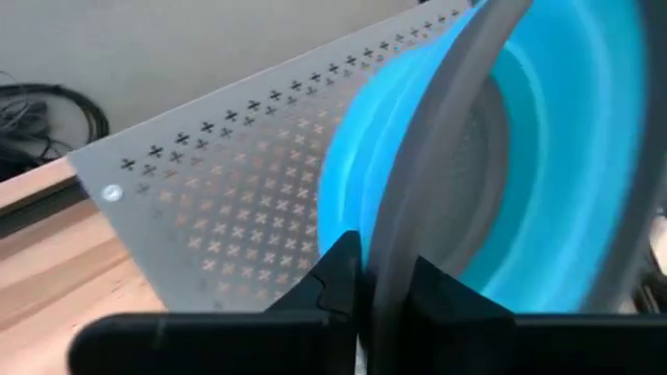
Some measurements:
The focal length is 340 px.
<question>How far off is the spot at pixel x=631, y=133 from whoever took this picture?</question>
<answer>15.4 cm.</answer>
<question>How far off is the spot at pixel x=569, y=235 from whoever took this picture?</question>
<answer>16.9 cm.</answer>
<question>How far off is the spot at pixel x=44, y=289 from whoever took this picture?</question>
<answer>28.4 cm.</answer>
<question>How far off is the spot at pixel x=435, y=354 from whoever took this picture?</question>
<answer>5.7 cm.</answer>
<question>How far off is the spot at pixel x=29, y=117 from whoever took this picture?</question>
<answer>90.5 cm.</answer>
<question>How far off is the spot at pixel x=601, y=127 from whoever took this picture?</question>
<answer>15.6 cm.</answer>
